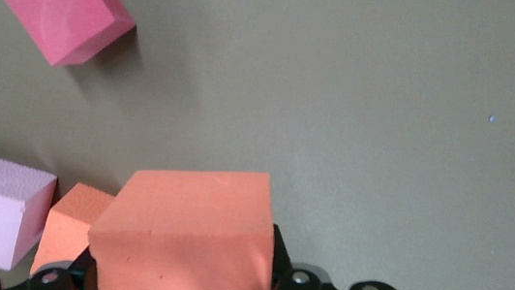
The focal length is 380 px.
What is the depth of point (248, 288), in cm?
11.9
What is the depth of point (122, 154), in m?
0.344
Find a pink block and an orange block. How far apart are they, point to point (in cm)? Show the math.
Pink block: at (0, 202), depth ≈ 29.2 cm
Orange block: at (183, 242), depth ≈ 11.8 cm
Offset in the image plane ≈ 16.1 cm
Depth offset = 29.2 - 11.8 = 17.4 cm
Distance = √(offset in the image plane² + depth offset²) = √(16.1² + 17.4²) = 23.7 cm
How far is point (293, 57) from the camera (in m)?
0.326
